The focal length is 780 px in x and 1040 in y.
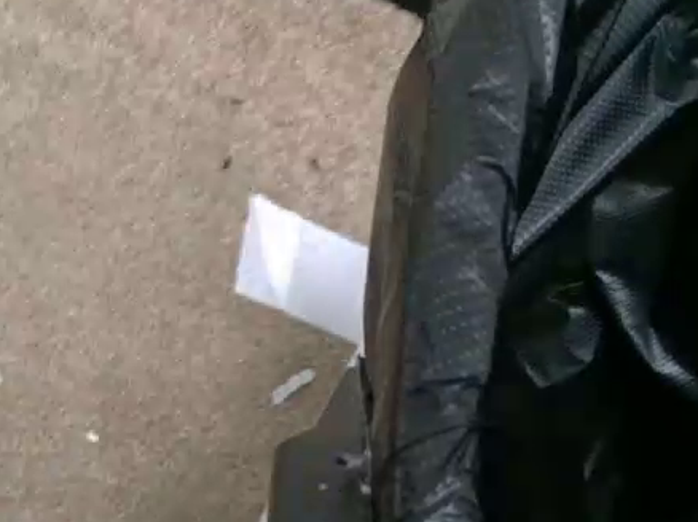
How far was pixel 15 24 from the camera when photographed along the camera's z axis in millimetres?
435

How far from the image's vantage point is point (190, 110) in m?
0.459

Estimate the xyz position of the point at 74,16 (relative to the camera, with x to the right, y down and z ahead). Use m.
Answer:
(-0.158, -0.105, 0.452)

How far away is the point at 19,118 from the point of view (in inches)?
16.34

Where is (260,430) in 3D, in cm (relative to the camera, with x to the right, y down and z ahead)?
(-4.6, 6.7, 40.1)

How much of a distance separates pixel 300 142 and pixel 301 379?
0.391 feet

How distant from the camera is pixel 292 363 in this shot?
0.422 m

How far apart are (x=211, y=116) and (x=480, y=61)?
35.9 cm

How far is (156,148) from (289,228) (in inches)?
3.22

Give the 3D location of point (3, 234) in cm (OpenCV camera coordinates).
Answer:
(-17.4, -1.0, 38.7)

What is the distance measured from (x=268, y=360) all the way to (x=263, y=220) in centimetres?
6.6

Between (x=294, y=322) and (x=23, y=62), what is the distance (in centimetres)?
18.3

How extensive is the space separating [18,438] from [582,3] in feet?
1.014

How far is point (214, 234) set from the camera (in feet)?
1.424

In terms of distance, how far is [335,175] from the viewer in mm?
482

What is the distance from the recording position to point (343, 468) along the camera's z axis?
124 mm

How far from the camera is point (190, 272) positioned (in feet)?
1.376

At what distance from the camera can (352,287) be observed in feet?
1.496
